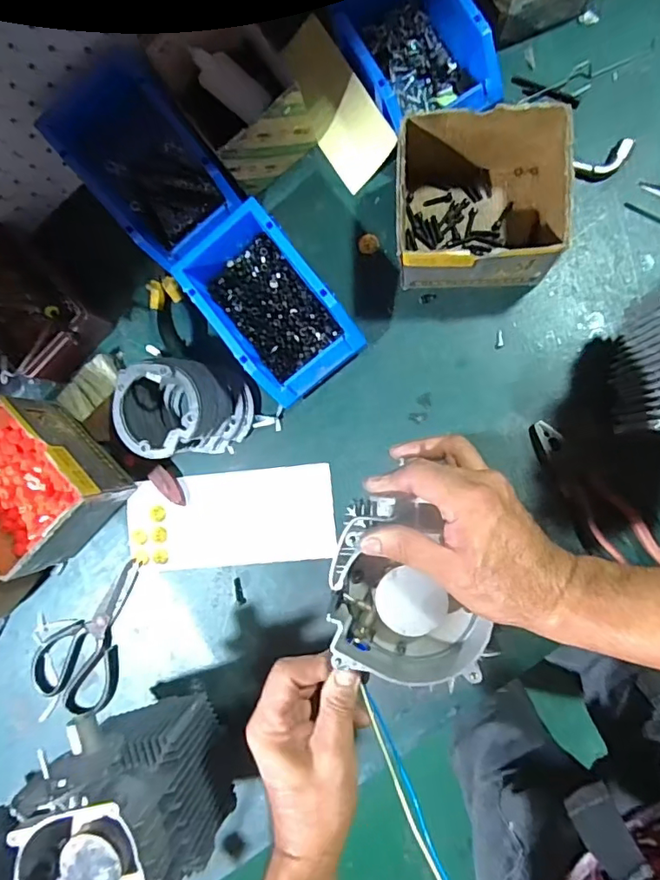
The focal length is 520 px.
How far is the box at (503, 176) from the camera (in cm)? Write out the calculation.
Edge pixels: (499, 104), (497, 287)
Actual span across the view ≈ 17.9 cm
Apparent span = √((499 - 497)² + (287 - 104)²) = 183 px
Distance from the camera = focal length · actual span / apparent span = 520 · 17.9 / 183 = 50.9 cm
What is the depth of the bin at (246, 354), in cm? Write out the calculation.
Edge pixels: (208, 233), (326, 379)
Actual span across the view ≈ 19.8 cm
Apparent span = √((326 - 208)² + (379 - 233)²) = 188 px
Distance from the camera = focal length · actual span / apparent span = 520 · 19.8 / 188 = 54.8 cm
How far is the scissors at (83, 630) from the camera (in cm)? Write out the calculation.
Edge pixels: (127, 562), (97, 714)
Actual span across the view ≈ 18.5 cm
Apparent span = √((127 - 97)² + (714 - 562)²) = 155 px
Distance from the camera = focal length · actual span / apparent span = 520 · 18.5 / 155 = 62.1 cm
